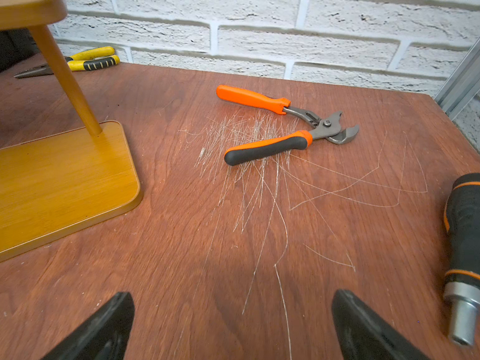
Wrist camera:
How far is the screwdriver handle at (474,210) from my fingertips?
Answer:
22.5 cm
